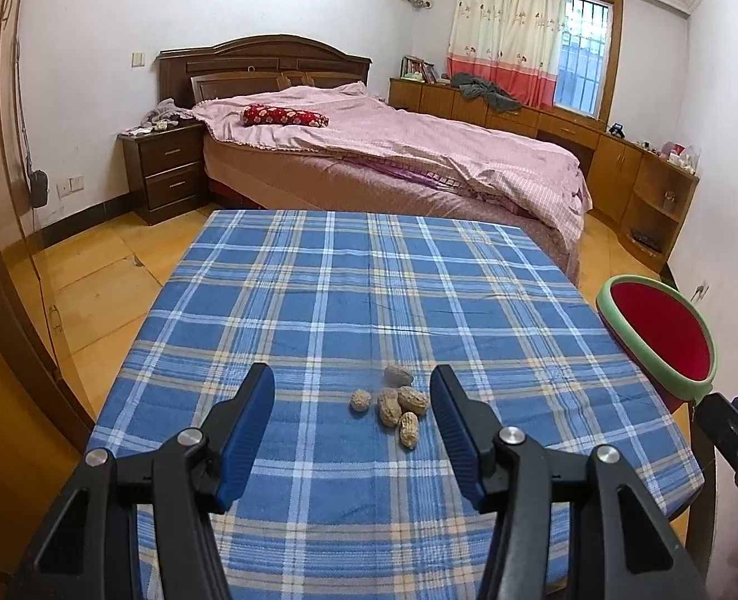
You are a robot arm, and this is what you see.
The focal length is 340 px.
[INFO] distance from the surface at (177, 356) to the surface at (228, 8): 2422 millimeters
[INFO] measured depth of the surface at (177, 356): 278 millimeters
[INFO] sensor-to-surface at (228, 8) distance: 1485 millimeters
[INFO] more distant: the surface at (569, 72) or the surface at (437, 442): The surface at (569, 72)
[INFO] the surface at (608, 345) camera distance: 347 millimeters
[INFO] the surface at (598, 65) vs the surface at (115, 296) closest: The surface at (115, 296)
